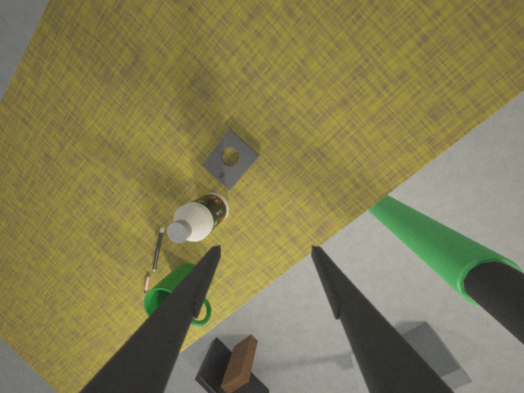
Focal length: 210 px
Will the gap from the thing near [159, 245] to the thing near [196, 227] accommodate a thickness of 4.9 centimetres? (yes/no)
yes
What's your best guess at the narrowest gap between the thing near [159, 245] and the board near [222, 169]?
16.0 centimetres
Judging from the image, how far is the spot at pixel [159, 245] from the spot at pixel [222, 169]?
21.7 centimetres
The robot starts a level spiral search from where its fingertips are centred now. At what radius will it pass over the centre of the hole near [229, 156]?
11.4 centimetres
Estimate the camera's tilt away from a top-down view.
16 degrees
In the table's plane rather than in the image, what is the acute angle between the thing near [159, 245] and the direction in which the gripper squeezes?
72 degrees
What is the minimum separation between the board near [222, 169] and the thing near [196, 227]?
2.1 centimetres
